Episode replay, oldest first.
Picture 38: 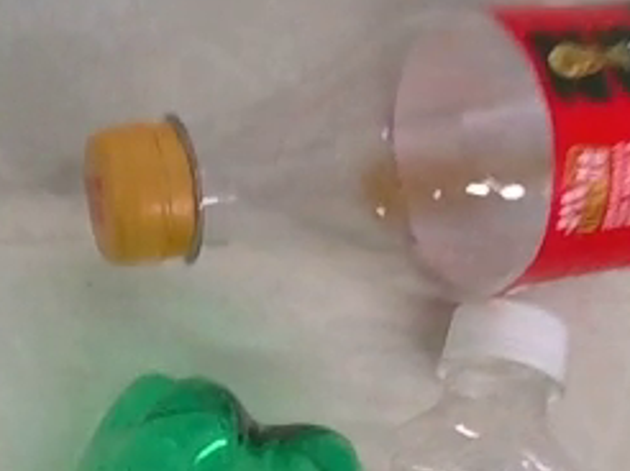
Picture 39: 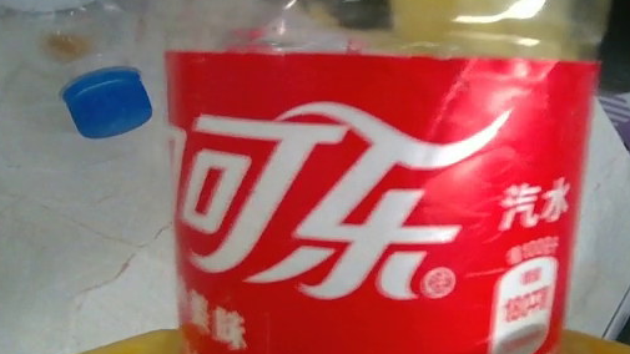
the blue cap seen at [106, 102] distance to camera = 8 inches
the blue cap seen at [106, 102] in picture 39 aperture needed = 1 inch
